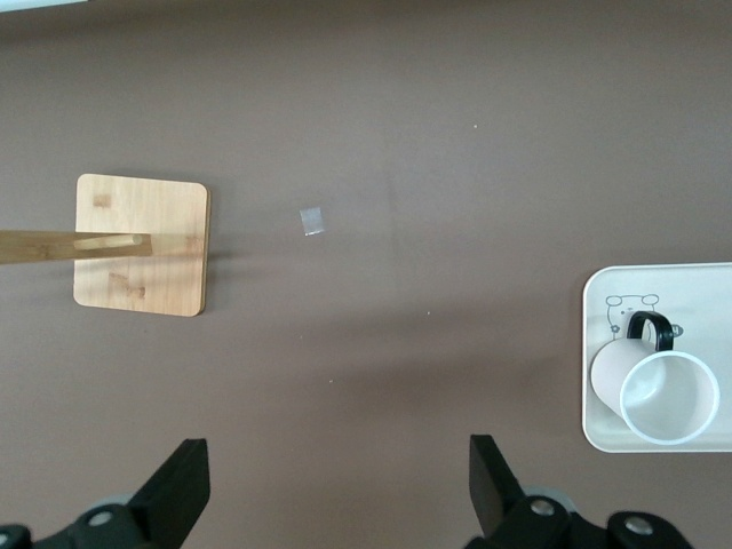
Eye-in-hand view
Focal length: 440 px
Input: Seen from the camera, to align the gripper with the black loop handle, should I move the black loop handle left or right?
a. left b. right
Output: a.
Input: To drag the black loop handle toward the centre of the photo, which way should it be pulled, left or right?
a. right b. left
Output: b.
